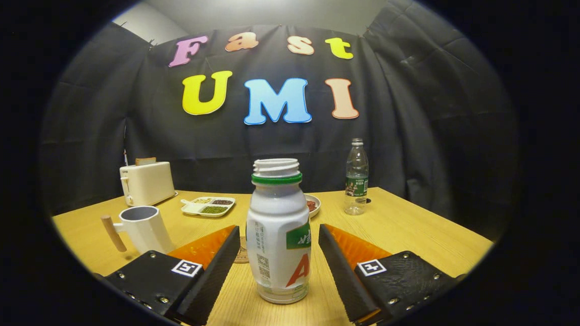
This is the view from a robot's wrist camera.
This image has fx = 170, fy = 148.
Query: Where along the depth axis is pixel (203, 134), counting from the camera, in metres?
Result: 0.782 m
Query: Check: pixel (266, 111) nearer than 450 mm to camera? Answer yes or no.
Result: No
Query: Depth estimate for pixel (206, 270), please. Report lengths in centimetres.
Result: 6.6 cm
